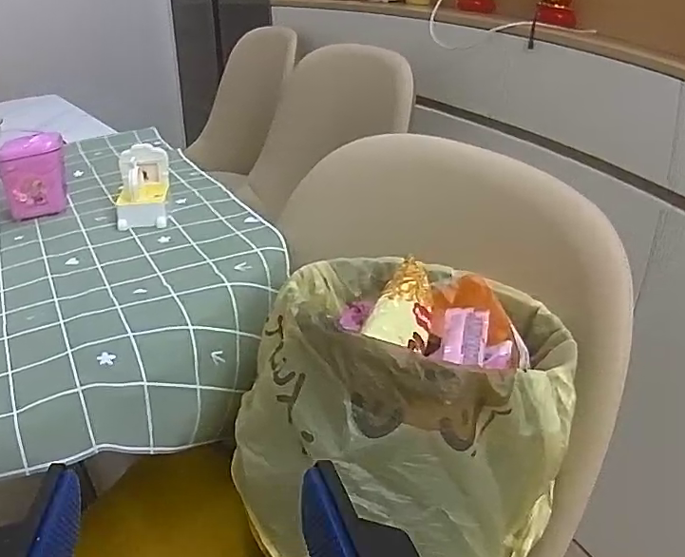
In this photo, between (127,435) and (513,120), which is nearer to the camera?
(127,435)

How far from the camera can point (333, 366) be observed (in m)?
0.33

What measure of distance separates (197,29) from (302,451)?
2151 mm

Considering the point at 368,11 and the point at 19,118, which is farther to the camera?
the point at 368,11

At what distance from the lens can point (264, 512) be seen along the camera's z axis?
0.36m

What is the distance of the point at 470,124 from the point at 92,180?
772 mm

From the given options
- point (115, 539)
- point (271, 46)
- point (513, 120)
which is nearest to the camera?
point (115, 539)

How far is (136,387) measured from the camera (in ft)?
1.30

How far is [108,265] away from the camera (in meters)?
0.55

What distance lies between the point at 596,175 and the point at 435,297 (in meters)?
0.66

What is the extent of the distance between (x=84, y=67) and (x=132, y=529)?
2.19 metres

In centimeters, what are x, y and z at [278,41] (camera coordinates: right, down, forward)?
(-14.6, -65.5, 153.0)

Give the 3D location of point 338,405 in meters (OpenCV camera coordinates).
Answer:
(-0.001, 0.071, 0.329)

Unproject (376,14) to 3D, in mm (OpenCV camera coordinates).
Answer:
(110, -620, 1301)

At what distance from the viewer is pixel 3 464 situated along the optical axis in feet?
1.05

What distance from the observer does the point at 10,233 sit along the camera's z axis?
0.61 meters

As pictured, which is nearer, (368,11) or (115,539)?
(115,539)

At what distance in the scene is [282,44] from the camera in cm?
150.4

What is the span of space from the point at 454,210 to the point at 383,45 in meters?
0.94

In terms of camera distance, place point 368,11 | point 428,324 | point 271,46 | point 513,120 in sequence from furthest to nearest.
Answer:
point 271,46, point 368,11, point 513,120, point 428,324

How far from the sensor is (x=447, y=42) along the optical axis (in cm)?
116.1

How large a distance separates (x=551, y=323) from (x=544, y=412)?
0.438 feet

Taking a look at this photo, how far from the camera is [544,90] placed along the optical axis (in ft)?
3.30
